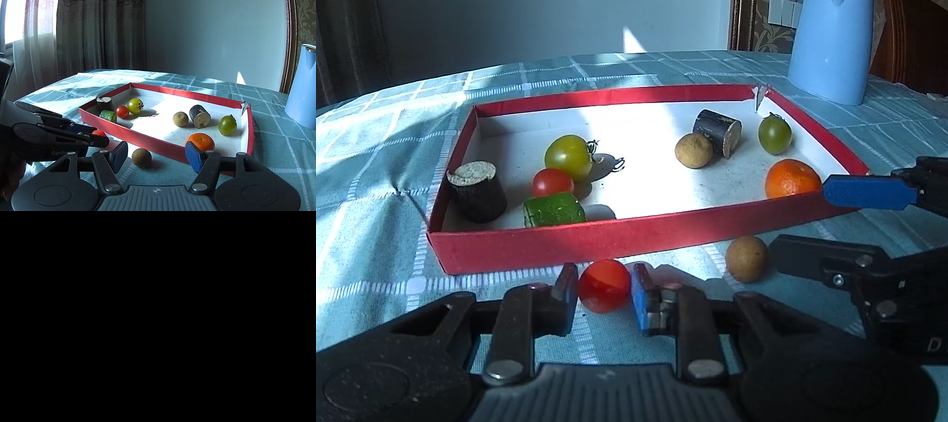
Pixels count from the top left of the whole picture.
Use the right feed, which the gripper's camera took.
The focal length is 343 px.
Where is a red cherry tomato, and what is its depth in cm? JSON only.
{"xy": [604, 286], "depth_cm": 13.9}
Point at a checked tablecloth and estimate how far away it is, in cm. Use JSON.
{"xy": [341, 195], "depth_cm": 24.2}
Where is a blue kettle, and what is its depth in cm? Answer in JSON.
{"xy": [832, 34], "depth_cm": 40.9}
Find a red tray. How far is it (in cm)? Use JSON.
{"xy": [570, 239], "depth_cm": 17.5}
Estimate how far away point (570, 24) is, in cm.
101.2
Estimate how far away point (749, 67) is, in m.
0.570
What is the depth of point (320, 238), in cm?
19.7
